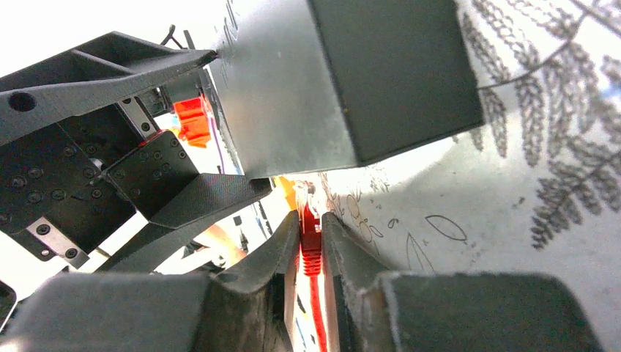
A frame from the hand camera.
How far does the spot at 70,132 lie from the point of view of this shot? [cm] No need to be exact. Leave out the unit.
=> 18
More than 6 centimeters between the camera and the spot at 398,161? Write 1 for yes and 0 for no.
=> 1
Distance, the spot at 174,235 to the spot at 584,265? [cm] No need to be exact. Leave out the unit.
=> 19
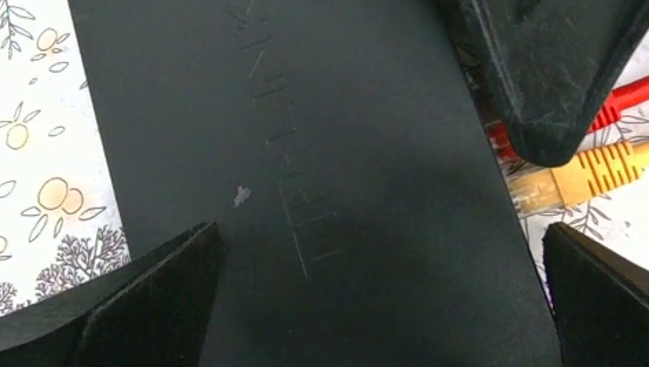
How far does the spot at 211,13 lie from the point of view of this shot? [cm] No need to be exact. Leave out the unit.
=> 16
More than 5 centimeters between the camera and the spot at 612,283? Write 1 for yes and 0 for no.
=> 1
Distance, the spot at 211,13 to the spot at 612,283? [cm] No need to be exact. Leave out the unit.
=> 12
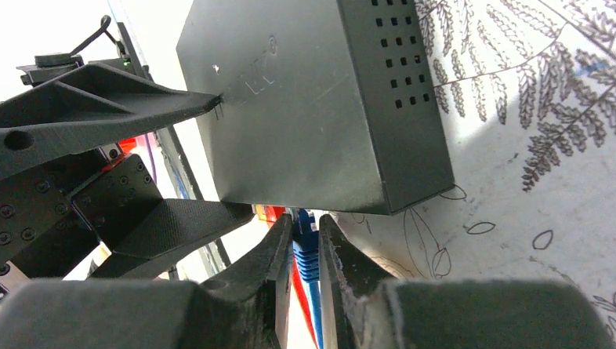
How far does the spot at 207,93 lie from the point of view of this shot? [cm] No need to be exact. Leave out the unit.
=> 17
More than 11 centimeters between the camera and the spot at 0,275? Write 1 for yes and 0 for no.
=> 1
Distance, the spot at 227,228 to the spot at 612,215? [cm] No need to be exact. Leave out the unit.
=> 17
